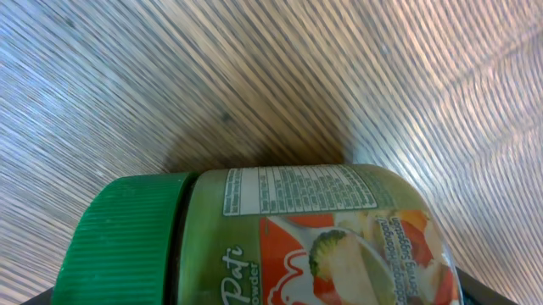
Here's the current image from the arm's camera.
From where this photo was taken, how far away is point column 98, row 130?
The camera is separated from point column 98, row 130 by 9.4 cm.
closest to cam between point column 483, row 172 and point column 270, row 205?
Of point column 483, row 172 and point column 270, row 205, the shallower in depth is point column 270, row 205.
how far is point column 137, row 42 from point column 68, row 210 in real life
The distance of point column 68, row 210 from point column 137, row 42 is about 7.4 cm.
quick q: point column 68, row 210 under 20 cm from the cam?
Yes.
distance from camera to point column 137, row 42?
Looking through the camera, point column 137, row 42 is about 8.3 cm away.
Please estimate how far point column 160, row 85 lies from point column 432, row 67.
The distance separating point column 160, row 85 and point column 432, row 67 is roughly 9.3 cm.
Give an estimate of the distance between point column 270, row 205 and point column 98, row 130.
The estimated distance from point column 98, row 130 to point column 270, row 205 is 6.8 cm.
what is distance of point column 432, row 67 to the camera
The estimated depth of point column 432, row 67 from the camera is 9.6 cm.
